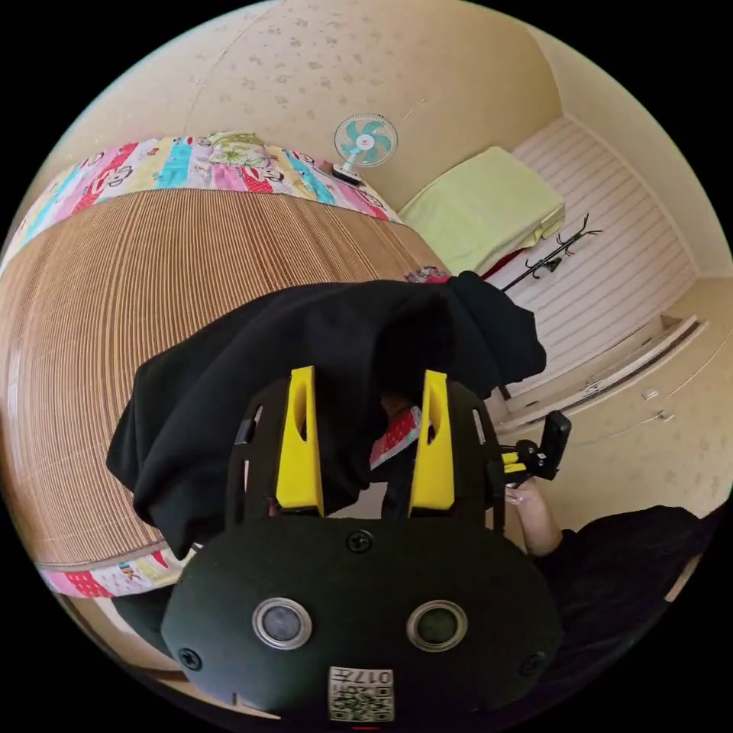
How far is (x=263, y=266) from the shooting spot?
39.8cm

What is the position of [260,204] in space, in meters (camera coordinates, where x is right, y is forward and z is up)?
(-0.337, 0.486, 0.523)

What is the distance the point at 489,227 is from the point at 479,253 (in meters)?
0.272

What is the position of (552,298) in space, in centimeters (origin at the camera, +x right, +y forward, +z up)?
(186.0, 165.5, 78.6)

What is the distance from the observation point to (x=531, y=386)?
2.088 meters

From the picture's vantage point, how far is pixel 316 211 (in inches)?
24.91

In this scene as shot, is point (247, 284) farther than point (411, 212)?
No

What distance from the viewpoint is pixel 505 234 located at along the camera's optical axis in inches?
56.17

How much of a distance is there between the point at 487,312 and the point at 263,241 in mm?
588

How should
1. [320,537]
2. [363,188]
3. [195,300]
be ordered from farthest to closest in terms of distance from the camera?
[363,188], [195,300], [320,537]

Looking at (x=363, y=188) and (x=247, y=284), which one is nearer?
(x=247, y=284)

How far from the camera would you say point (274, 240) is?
17.70 inches

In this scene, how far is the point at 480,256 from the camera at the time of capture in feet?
5.273

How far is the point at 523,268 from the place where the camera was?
5.534ft

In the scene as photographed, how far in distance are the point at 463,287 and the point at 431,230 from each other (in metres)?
1.753

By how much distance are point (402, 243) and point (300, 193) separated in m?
0.500

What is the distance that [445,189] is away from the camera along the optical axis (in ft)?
5.072

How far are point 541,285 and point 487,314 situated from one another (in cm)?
202.4

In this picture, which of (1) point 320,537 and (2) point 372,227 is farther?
(2) point 372,227

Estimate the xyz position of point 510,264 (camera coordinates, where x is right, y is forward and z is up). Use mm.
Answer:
(1423, 1756, 1124)

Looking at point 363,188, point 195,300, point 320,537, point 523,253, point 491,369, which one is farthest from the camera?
point 523,253

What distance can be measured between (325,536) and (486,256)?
2159 mm

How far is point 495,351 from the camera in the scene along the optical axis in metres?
0.488
